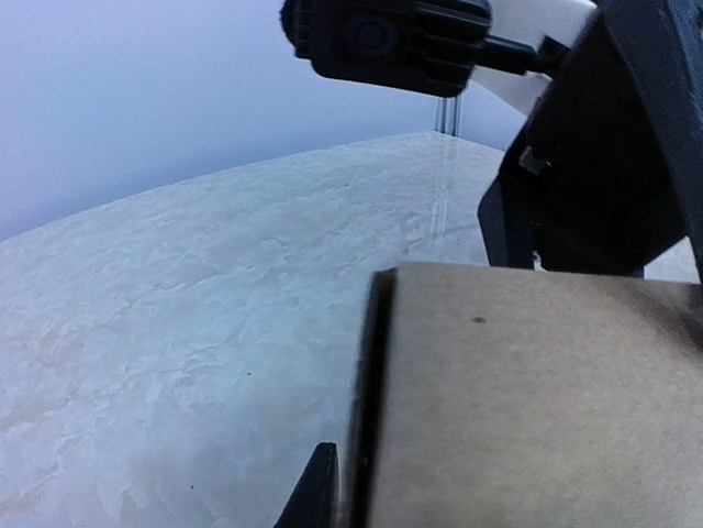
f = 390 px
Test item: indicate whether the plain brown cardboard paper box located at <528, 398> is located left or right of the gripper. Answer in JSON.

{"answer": "right"}

